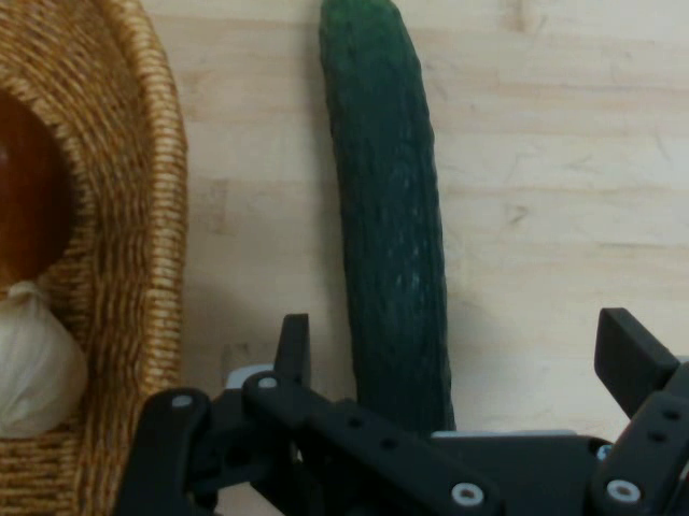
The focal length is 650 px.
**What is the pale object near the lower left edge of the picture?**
It looks like a bulb of garlic.

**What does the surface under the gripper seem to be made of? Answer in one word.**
Wood

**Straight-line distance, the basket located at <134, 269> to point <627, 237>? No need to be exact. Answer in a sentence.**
They're about 20 cm apart.

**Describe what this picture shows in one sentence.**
A black robot gripper is over a light wooden surface with a dark green cucumber on it, next to a woven basket holding a garlic bulb and a round brown object.

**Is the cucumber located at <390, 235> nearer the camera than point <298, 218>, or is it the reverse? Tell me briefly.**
The cucumber located at <390, 235>, by the look of it.

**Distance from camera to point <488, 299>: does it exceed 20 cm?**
yes

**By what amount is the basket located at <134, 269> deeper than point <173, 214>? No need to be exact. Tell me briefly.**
Approximately 6 cm.

